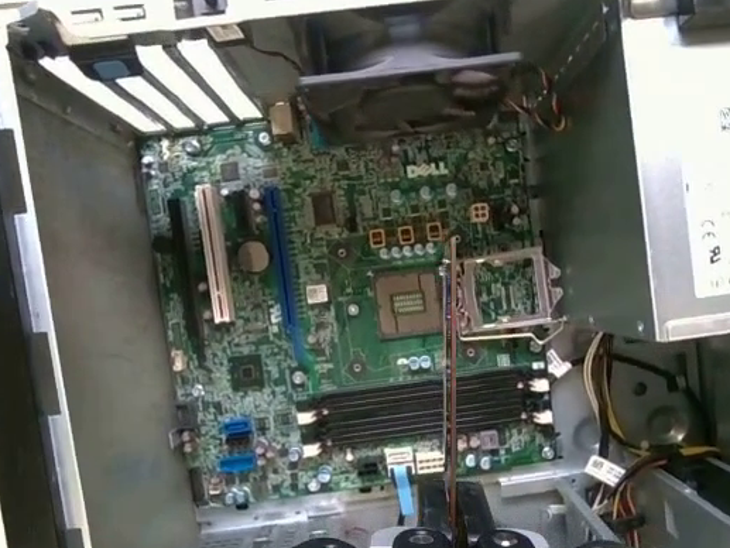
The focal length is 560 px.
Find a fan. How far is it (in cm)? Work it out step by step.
Location: (403, 69)
Endpoints: (300, 83), (519, 55)
Apparent size = √((519 - 300)² + (83 - 55)²) = 221 px
True size ≈ 8.6 cm
Depth = focal length · true size / apparent size = 560 · 8.6 / 221 = 21.8 cm
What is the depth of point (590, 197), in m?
0.276
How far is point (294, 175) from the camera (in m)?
0.358
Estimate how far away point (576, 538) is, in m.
0.360
